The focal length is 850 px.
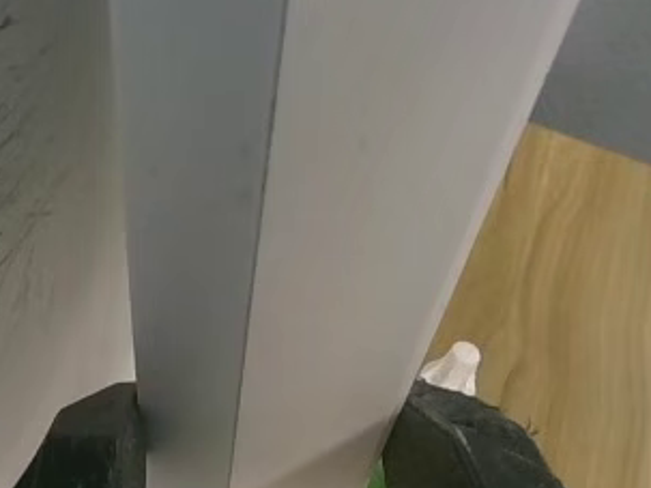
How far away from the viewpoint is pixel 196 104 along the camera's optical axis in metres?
0.061

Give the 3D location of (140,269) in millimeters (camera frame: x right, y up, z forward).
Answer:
(-16, -2, 71)

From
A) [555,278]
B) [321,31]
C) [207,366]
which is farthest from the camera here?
[555,278]

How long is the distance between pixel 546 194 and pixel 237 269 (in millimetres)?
516

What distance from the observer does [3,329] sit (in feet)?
0.367

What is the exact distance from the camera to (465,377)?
389mm

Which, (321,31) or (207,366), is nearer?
(321,31)

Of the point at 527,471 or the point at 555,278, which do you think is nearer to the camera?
the point at 527,471

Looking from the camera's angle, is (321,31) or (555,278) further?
(555,278)

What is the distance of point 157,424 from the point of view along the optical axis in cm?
8.5

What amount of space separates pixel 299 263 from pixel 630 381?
0.410 m

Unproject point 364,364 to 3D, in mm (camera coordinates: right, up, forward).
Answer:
(3, -11, 80)

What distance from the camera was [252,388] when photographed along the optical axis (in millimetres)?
81

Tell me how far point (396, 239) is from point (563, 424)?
367 mm

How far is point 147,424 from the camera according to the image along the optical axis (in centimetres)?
8.5

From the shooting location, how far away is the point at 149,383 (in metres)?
0.081

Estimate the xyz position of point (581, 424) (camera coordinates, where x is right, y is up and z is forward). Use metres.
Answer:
(0.119, -0.086, 0.413)

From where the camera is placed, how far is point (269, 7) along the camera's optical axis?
56 millimetres

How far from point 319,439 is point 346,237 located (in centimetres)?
2.8

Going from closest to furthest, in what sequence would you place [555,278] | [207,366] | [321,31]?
[321,31]
[207,366]
[555,278]

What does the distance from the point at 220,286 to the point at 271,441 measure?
23 millimetres

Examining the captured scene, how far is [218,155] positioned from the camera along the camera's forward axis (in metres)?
0.063
